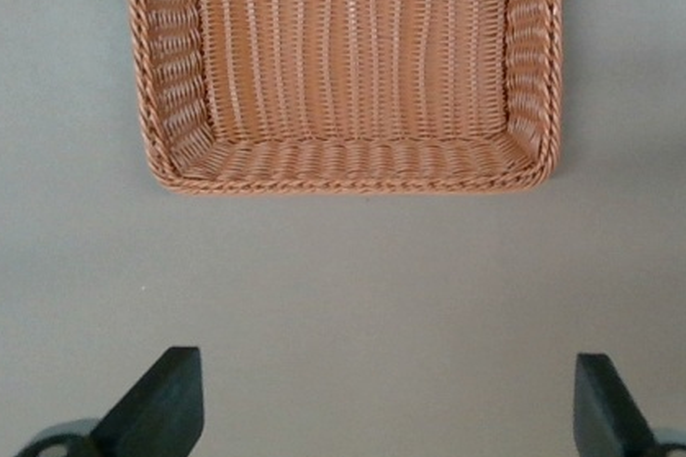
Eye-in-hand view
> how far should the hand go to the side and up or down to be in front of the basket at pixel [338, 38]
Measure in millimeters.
left 71 and up 124
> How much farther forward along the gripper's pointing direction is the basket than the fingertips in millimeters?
412
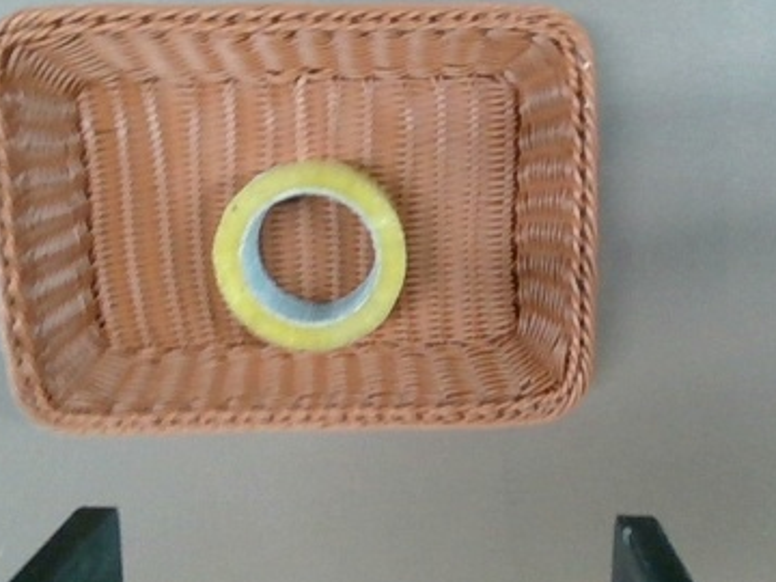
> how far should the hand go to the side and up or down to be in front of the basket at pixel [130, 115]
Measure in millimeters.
left 172 and up 111
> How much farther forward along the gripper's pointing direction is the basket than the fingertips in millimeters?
366
